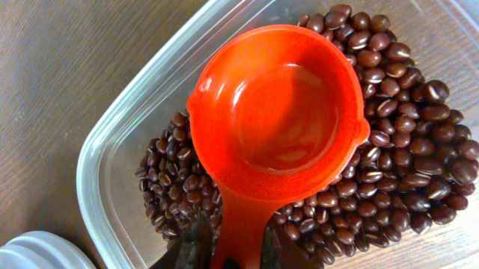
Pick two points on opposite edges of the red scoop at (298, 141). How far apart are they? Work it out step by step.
Real size ~ 5.8 cm
Opposite edges: (198, 156), (369, 131)
Size in pixels = sqrt((369 - 198)**2 + (156 - 131)**2) = 173 px
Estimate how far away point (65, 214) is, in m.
0.238
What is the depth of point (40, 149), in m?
0.239
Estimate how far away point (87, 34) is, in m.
0.197
